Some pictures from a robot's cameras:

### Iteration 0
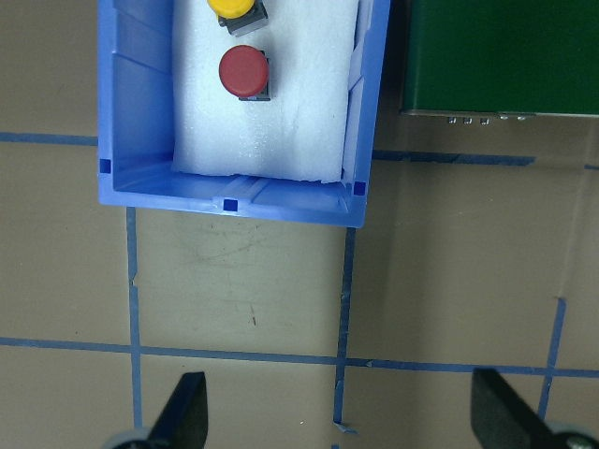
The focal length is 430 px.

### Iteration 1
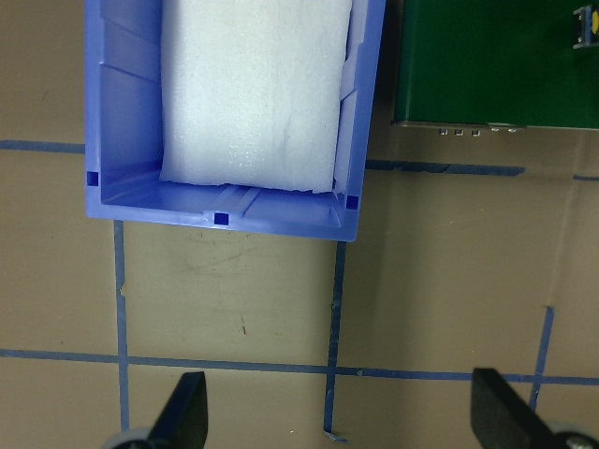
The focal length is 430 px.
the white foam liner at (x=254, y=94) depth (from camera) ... 40.1cm
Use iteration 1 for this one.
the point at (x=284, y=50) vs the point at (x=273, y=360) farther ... The point at (x=273, y=360)
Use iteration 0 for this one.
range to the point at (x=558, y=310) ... 48.2cm
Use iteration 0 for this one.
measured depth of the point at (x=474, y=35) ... 35.7cm
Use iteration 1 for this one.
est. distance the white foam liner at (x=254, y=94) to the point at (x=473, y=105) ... 19.3cm
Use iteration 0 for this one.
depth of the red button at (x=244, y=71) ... 33.2cm
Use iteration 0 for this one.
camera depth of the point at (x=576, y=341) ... 49.0cm
